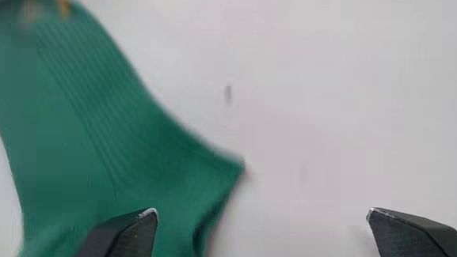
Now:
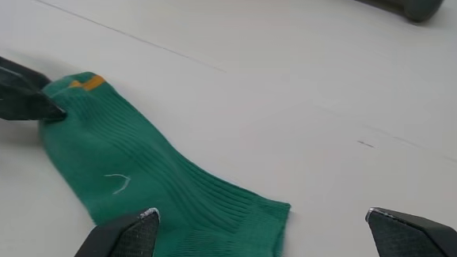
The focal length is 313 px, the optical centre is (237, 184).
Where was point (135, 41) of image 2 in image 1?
out of view
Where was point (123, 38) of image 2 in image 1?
out of view
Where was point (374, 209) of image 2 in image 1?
on the gripper
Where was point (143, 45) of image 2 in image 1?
out of view
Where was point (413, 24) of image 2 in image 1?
out of view
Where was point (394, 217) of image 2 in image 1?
on the gripper
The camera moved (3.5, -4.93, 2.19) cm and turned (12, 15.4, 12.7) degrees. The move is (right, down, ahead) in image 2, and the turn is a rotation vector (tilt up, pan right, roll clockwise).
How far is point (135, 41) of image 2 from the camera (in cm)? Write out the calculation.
In image 1: out of view, so can't triangulate
Depth by eye ≈ 33.2 cm
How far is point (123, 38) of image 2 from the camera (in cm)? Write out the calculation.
In image 1: out of view, so can't triangulate
Depth by eye ≈ 33.5 cm
